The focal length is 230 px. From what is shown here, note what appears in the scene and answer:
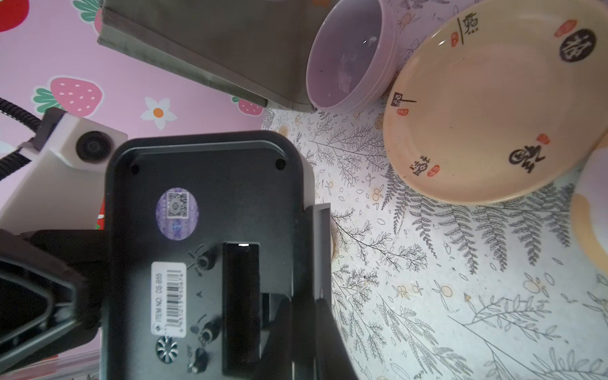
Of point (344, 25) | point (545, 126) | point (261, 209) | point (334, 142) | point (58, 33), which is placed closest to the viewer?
point (261, 209)

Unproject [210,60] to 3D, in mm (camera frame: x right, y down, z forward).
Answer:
(-116, -149, 278)

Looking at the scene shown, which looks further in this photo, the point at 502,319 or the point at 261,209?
the point at 502,319

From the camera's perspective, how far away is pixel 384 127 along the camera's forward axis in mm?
240

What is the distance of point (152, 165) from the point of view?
0.389 feet

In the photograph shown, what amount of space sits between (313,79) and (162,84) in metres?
0.371

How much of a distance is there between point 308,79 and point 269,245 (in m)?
0.237

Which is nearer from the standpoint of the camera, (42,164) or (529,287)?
(42,164)

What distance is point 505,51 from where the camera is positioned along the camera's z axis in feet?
0.566

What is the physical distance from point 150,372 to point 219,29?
311mm

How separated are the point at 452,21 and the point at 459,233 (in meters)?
0.171

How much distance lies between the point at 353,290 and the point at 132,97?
52.8cm

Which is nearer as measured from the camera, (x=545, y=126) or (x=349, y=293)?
(x=545, y=126)

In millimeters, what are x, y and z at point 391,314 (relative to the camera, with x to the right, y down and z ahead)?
(90, 119, 235)

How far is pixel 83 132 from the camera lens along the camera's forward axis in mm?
116

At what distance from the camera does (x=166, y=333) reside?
0.114m

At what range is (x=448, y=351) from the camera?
0.626 feet

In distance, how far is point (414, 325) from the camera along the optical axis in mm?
215

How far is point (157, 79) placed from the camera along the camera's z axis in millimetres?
463

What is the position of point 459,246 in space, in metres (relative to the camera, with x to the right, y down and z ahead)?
(0.131, 0.044, 0.191)

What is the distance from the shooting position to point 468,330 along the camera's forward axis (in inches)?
7.13

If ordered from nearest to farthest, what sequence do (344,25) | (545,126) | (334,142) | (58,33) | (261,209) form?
1. (261,209)
2. (545,126)
3. (344,25)
4. (334,142)
5. (58,33)

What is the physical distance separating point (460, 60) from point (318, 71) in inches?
5.90
